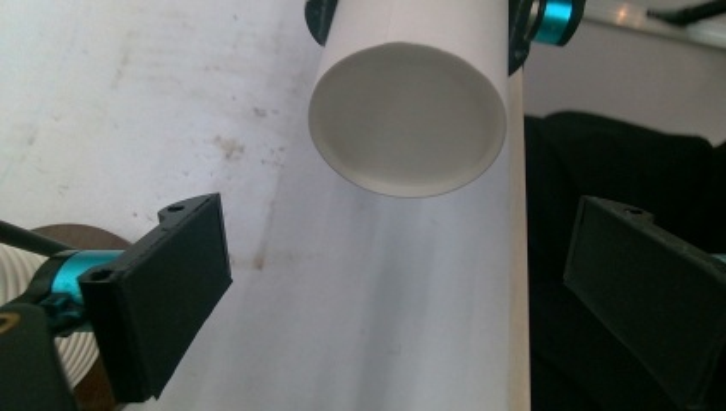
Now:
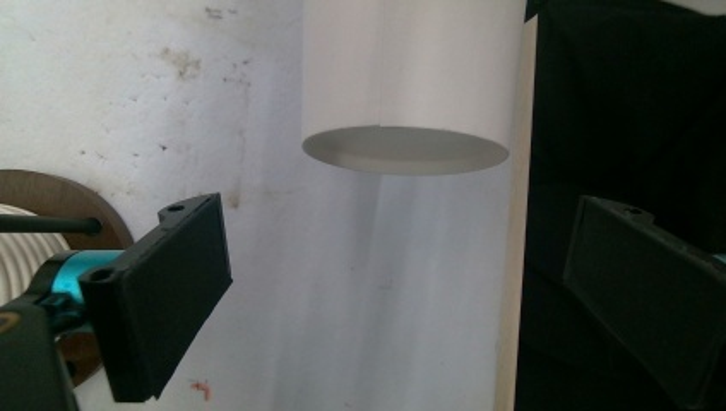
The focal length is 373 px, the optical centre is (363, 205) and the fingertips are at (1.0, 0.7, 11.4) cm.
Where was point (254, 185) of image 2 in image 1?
[278, 249]
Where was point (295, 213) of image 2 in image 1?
[313, 276]
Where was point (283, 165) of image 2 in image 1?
[305, 232]
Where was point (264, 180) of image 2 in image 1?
[288, 245]
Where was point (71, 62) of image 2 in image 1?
[141, 144]
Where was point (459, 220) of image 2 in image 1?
[465, 290]
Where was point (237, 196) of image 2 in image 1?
[262, 258]
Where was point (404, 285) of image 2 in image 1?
[413, 349]
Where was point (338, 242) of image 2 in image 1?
[351, 305]
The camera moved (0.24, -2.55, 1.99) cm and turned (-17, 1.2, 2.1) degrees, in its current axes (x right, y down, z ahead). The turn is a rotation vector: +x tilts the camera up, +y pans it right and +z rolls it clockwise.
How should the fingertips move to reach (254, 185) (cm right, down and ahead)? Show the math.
Same point in image 1: (278, 249)
Lens distortion: small
Corrected for the turn = (278, 249) rotated by (17, -1.2, -2.1) degrees = (269, 141)
Disparity in y = 141 - 185 = -44 px
Pixels from centre = 141 - 205 = -64 px
Depth = (focal length * move down - pixels from centre * move ahead) / disparity = (373 * (-2.55) - (-64) * 1.99) / (-44) = (-951.15 - (-127.36)) / (-44) = -823.79 / (-44) = 18.7 cm
Right of the camera = (x - centre x) * depth / focal length = (254 - 363) * 18.7 / 373 = -5.5 cm
Down from the camera = (y - centre y) * depth / focal length = (185 - 205) * 18.7 / 373 = -1.0 cm
Offset = (right, down, depth) - fingertips = (-5.5, -1.0, 18.7) - (1.0, 0.7, 11.4) = (-6.5, -1.7, 7.3) cm
Would the fingertips close on that exact spot? no
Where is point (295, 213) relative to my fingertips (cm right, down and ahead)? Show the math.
Same point in image 1: (313, 276)
Lens distortion: small
Corrected for the turn = (313, 276) rotated by (17, -1.2, -2.1) degrees = (306, 166)
Disparity in y = 166 - 213 = -47 px
Pixels from centre = 166 - 205 = -39 px
Depth = (focal length * move down - pixels from centre * move ahead) / disparity = (373 * (-2.55) - (-39) * 1.99) / (-47) = (-951.15 - (-77.61)) / (-47) = -873.54 / (-47) = 18.6 cm
Right of the camera = (x - centre x) * depth / focal length = (295 - 363) * 18.6 / 373 = -3.4 cm
Down from the camera = (y - centre y) * depth / focal length = (213 - 205) * 18.6 / 373 = 0.4 cm
Offset = (right, down, depth) - fingertips = (-3.4, 0.4, 18.6) - (1.0, 0.7, 11.4) = (-4.4, -0.3, 7.2) cm
Would the fingertips close on that exact spot? no
